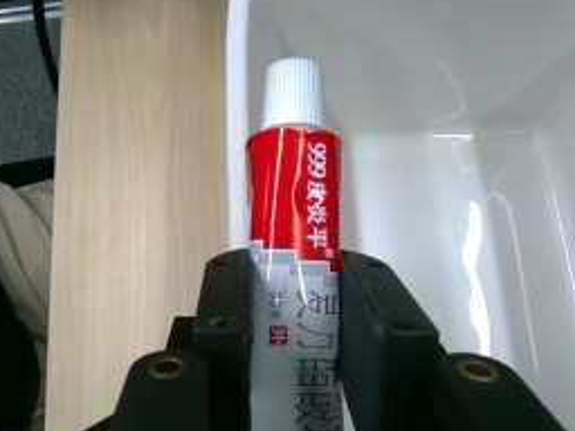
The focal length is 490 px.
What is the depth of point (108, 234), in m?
0.30
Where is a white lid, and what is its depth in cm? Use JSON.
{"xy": [293, 81], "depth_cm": 9.2}
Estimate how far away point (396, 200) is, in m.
0.28
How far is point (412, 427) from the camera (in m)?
0.07
